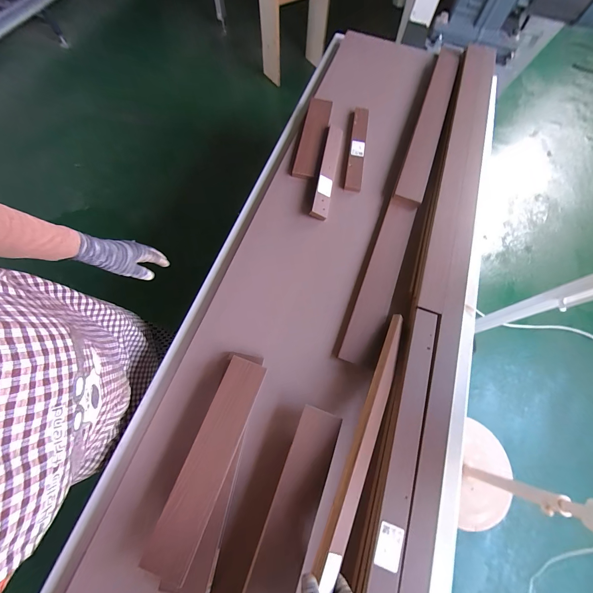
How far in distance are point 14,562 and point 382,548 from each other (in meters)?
0.50

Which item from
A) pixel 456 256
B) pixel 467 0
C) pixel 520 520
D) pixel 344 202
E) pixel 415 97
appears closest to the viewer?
pixel 456 256

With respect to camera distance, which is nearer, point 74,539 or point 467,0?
point 74,539

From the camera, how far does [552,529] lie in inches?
42.38

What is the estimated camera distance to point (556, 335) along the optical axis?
4.714 feet

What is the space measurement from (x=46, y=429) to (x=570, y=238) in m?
2.55

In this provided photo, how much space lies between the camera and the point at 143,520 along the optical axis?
1.666 ft

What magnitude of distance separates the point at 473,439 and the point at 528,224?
4.687 feet

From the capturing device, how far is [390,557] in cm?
45.4

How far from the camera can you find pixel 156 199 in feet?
6.09

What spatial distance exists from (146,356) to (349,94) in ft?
3.62

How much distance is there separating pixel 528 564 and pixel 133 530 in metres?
1.52

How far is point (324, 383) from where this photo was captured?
23.79 inches

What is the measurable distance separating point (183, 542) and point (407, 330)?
578mm

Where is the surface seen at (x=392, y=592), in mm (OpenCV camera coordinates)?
(157, 486, 438)

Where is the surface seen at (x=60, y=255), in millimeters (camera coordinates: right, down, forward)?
(-394, -68, 445)

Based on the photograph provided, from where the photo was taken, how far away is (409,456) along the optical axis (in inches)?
20.56

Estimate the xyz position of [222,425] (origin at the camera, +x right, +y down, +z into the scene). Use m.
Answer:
(-0.143, 0.249, 0.517)

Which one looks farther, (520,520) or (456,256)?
(520,520)

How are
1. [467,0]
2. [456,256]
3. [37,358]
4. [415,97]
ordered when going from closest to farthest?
[37,358], [456,256], [415,97], [467,0]

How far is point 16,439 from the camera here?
222 millimetres

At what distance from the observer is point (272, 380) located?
0.64 meters
